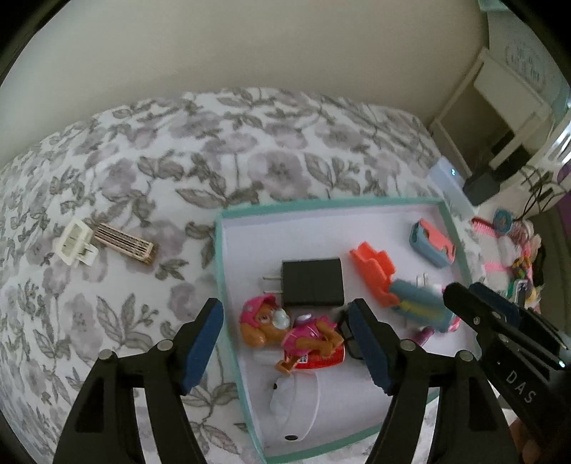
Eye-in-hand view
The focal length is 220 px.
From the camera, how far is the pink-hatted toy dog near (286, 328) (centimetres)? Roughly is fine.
15 centimetres
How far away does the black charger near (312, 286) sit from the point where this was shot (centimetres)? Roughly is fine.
18 centimetres
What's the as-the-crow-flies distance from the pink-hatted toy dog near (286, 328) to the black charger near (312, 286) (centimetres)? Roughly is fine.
4 centimetres
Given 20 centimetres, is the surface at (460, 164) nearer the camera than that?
no
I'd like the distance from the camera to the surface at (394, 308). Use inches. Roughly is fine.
8 inches
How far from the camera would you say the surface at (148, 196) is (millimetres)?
212 millimetres
